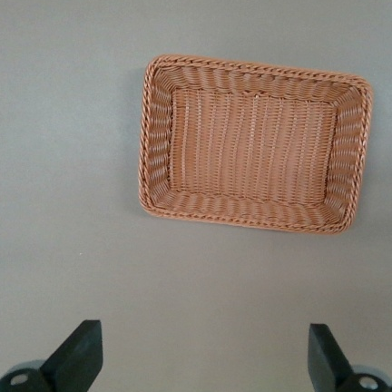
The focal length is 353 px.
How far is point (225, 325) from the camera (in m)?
0.663
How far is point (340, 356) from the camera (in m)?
0.121
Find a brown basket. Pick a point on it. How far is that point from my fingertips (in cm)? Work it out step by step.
Where the fingertips would meet: at (205, 342), depth ≈ 16.4 cm
Brown basket: at (156, 133), depth ≈ 56.2 cm
Ahead = object depth - fingertip depth = 56.2 - 16.4 = 39.8 cm
Right of the fingertips ≈ -10.4 cm
Down from the fingertips ≈ -18.4 cm
Distance = √(ahead² + right² + down²) = √(39.8² + (-10.4)² + (-18.4)²) = 45.1 cm
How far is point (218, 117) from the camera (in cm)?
59.2
